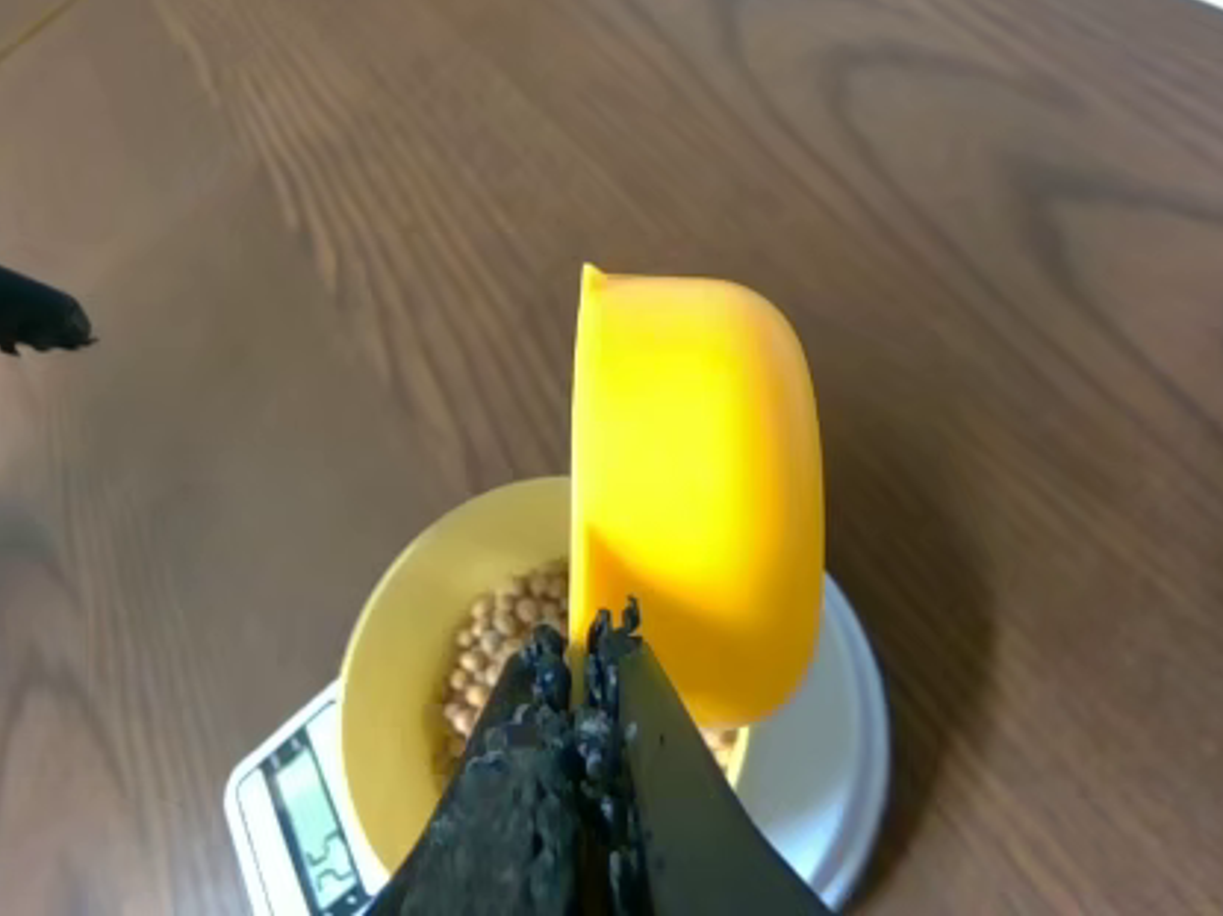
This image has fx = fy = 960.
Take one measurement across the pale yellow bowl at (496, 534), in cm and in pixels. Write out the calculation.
Actual size ≈ 9.8 cm
Edges: (351, 800), (514, 483)
Apparent size = sqrt((514 - 351)^2 + (800 - 483)^2) = 356 px
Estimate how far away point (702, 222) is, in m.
0.42
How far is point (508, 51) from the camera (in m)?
0.53
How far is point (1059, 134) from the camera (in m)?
0.37
